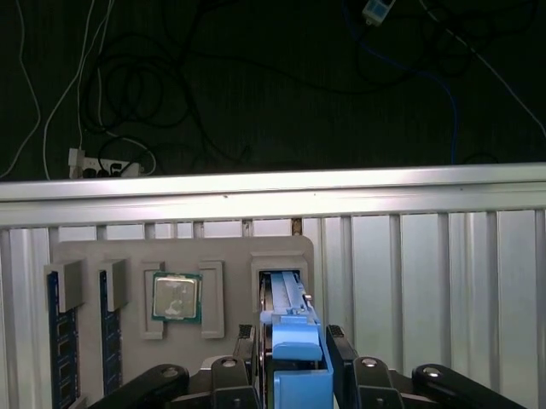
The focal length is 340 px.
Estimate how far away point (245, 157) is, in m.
1.093
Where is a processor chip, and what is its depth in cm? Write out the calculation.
Pixel: (177, 302)
Edge pixels: (153, 296), (199, 296)
Size in the image = 199 - 153 = 46 px
Actual size: about 3.4 cm
Depth = focal length * actual size / size in the image = 340 * 3.4 / 46 = 25.1 cm
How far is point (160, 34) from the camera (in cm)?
108.7
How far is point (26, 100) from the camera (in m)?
1.105
